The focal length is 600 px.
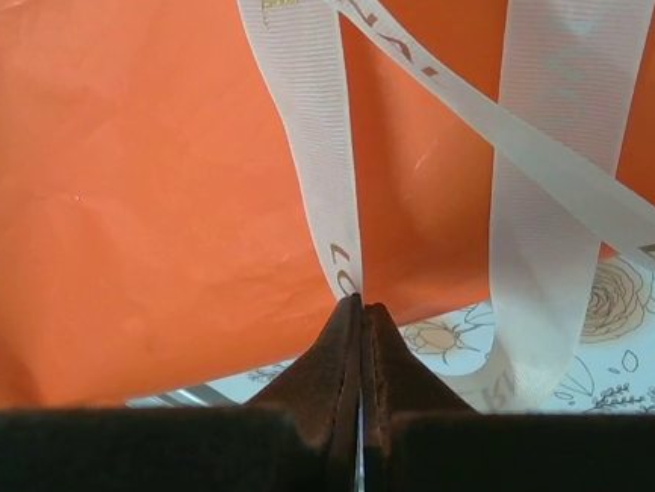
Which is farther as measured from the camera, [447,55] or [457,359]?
[457,359]

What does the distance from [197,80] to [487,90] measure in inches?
2.89

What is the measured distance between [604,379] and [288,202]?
12.5 cm

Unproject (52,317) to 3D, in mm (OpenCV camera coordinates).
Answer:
(-100, 26, 224)

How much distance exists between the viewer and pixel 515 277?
0.517 ft

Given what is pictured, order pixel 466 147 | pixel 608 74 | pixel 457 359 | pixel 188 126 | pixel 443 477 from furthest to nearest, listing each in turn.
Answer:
1. pixel 457 359
2. pixel 188 126
3. pixel 466 147
4. pixel 608 74
5. pixel 443 477

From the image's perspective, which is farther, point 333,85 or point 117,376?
point 117,376

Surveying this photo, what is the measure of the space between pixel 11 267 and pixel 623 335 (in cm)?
20.6

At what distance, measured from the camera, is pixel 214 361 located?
0.700ft

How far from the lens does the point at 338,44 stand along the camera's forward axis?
0.448 ft

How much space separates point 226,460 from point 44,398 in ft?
0.838

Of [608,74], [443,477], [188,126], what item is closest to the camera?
[443,477]

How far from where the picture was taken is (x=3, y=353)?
238 mm

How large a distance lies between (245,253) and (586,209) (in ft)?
0.310

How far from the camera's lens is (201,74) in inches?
6.02

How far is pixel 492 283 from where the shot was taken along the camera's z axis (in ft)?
0.535

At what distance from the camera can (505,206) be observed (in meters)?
0.144

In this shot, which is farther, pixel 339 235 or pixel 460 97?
pixel 339 235

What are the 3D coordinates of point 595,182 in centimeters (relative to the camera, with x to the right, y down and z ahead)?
(5.9, -1.4, 12.6)

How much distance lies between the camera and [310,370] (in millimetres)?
98

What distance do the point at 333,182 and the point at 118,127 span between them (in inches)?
2.34

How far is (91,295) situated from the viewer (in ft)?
0.688

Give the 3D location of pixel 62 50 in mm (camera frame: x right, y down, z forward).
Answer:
(-66, -49, 152)
